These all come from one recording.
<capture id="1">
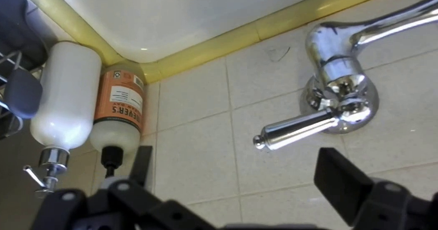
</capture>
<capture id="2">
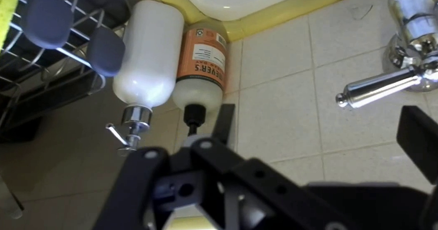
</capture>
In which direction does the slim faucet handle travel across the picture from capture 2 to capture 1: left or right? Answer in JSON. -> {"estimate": "left"}
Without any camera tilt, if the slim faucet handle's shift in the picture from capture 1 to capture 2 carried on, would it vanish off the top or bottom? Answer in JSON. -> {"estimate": "top"}
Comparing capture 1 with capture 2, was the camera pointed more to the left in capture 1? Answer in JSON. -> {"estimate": "no"}
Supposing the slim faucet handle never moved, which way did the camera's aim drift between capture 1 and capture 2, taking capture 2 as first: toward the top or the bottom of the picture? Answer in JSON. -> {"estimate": "the top"}
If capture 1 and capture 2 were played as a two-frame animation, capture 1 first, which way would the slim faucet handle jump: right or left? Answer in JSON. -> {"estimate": "right"}
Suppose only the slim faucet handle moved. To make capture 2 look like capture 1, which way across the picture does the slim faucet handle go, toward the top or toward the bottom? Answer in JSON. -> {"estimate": "toward the bottom"}
